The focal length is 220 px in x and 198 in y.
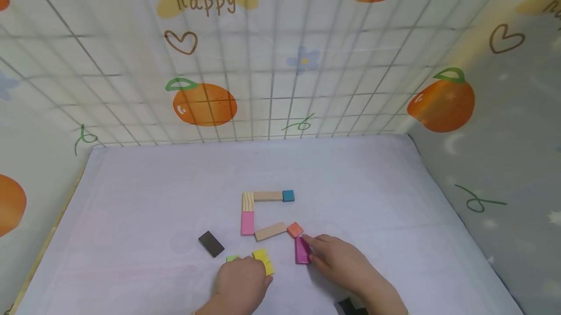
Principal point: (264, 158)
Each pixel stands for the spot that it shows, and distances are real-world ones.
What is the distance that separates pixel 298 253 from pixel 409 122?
1.746 ft

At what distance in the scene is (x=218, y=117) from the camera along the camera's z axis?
0.597 m

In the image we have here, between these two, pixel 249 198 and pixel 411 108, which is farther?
pixel 411 108

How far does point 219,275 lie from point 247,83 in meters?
0.437

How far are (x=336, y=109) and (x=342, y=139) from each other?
0.144 m

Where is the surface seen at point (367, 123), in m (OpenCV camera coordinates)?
(0.315, -0.117, 0.662)

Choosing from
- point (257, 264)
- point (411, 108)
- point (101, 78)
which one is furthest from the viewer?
point (411, 108)

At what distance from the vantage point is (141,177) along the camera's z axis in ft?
1.996

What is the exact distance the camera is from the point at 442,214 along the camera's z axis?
54.7 cm

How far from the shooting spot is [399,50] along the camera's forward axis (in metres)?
0.442

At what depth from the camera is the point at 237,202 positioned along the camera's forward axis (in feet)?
1.834

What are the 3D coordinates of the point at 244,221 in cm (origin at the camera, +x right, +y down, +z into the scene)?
(-4.9, 17.3, 53.2)

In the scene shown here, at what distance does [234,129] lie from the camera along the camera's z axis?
2.127 feet

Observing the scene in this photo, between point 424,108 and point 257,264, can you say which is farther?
point 424,108

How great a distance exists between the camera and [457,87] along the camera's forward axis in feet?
1.681

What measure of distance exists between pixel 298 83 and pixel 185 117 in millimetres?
309

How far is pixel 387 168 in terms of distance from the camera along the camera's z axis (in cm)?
62.4

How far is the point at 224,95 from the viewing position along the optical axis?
524mm

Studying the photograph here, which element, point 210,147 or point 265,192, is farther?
point 210,147

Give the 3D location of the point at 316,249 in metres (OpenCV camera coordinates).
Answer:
(0.107, 0.207, 0.445)

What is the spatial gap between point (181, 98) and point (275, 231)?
1.361 ft

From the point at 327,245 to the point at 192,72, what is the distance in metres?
0.481

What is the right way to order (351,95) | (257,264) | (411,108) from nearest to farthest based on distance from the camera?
(257,264) < (351,95) < (411,108)
